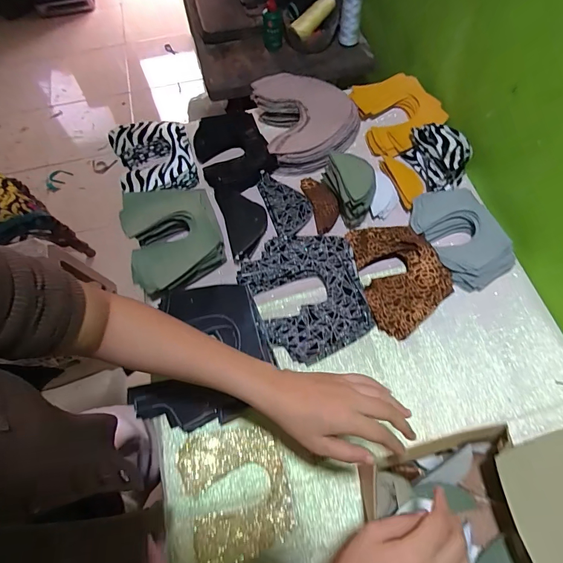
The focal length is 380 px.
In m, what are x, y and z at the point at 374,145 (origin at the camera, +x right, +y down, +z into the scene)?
(0.177, -0.260, 0.722)

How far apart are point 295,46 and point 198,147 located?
0.374m

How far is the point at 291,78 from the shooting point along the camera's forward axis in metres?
0.719

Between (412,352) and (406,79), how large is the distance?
53.2 cm

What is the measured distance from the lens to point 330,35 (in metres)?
0.837

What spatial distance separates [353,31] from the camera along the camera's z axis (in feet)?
2.769

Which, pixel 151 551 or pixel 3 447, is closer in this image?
pixel 3 447

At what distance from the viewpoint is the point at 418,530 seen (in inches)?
11.93

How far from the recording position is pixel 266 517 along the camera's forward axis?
474 mm

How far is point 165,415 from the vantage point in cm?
52.9

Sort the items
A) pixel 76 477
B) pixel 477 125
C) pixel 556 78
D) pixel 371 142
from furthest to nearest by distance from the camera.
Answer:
1. pixel 371 142
2. pixel 477 125
3. pixel 556 78
4. pixel 76 477

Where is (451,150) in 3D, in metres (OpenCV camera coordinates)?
(0.282, -0.218, 0.628)

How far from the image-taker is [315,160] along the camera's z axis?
685 mm

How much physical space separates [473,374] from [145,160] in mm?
671

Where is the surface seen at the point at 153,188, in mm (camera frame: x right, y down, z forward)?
(-226, -164, 668)

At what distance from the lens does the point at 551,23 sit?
1.528 ft

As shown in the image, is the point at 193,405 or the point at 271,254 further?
the point at 271,254

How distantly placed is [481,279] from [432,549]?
0.401 meters

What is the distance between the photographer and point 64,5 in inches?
85.50

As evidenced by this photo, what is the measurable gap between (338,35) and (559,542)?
0.987 meters

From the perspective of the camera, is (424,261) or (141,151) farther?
(141,151)

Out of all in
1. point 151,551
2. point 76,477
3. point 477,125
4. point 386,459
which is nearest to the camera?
point 76,477

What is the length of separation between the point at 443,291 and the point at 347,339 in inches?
6.43
